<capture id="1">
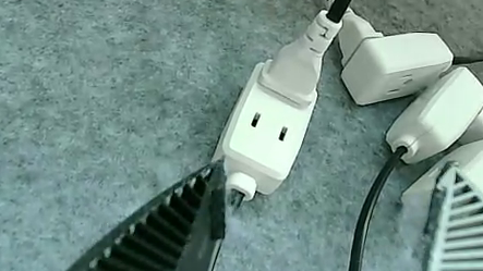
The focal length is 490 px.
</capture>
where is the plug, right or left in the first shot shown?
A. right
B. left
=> A. right
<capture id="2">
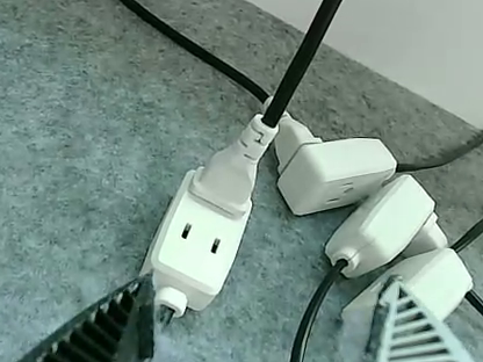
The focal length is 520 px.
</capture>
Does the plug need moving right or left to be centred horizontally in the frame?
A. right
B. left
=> B. left
